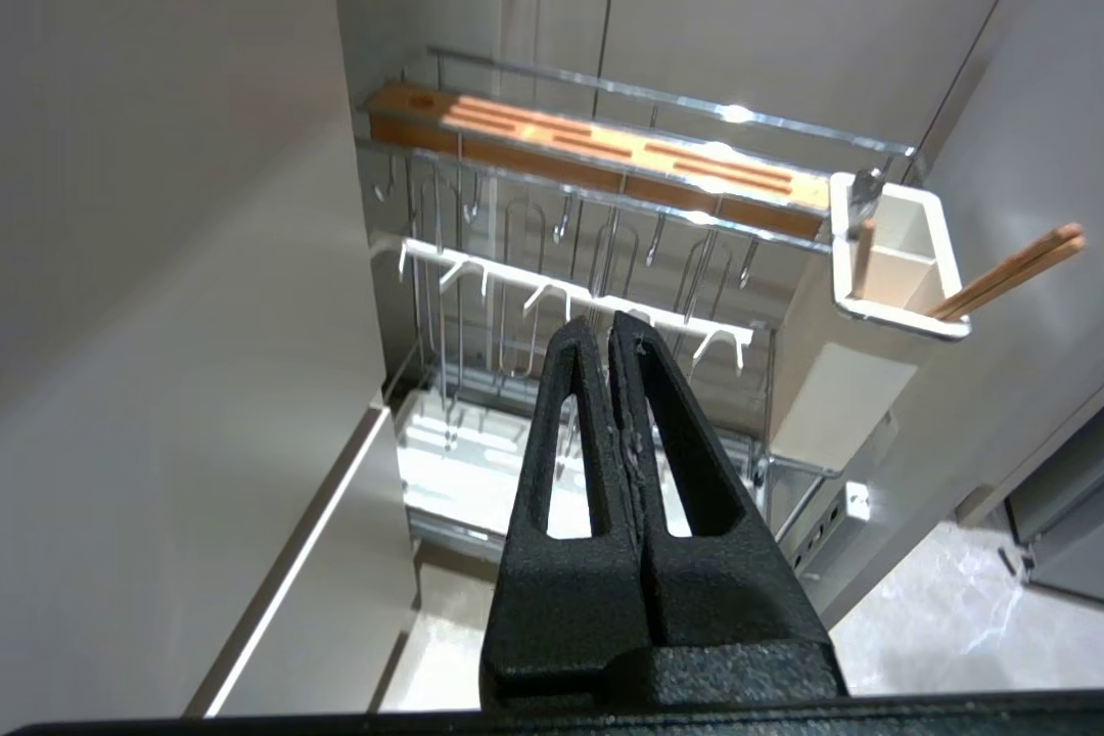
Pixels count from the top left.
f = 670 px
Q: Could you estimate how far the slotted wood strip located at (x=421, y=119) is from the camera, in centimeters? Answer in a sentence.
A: Measured from the camera, the slotted wood strip located at (x=421, y=119) is 50.3 centimeters away.
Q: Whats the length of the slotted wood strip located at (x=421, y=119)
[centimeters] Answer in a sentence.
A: Measured along its longest side, the slotted wood strip located at (x=421, y=119) is about 35.1 centimeters.
